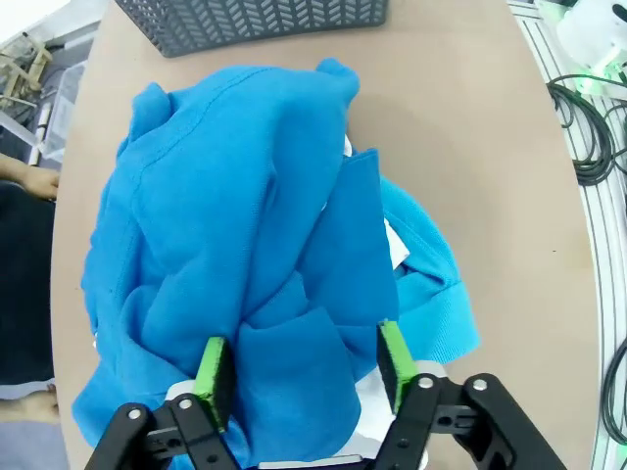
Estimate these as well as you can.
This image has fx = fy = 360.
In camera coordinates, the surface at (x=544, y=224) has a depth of 0.294 meters.
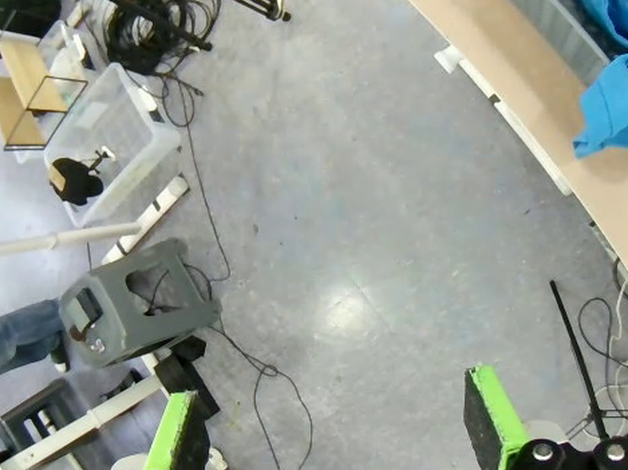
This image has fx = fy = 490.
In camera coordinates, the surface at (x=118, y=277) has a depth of 1.397 meters.
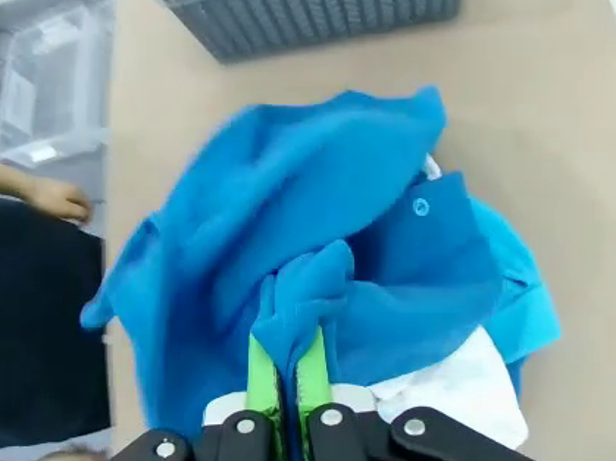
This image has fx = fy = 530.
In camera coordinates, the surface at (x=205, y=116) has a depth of 0.563 meters.
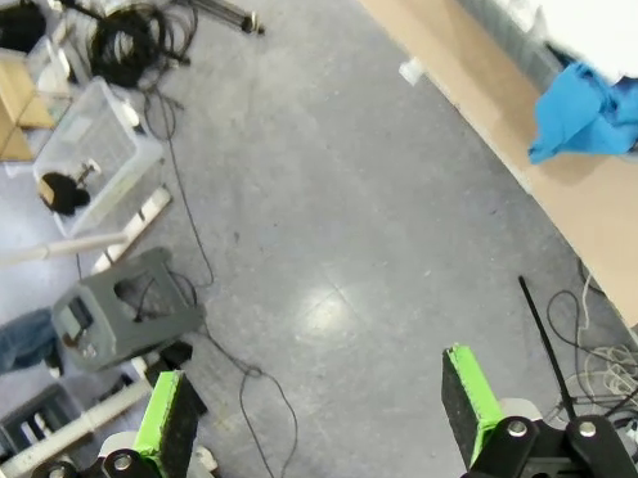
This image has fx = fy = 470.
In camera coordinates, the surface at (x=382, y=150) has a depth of 1.376 meters.
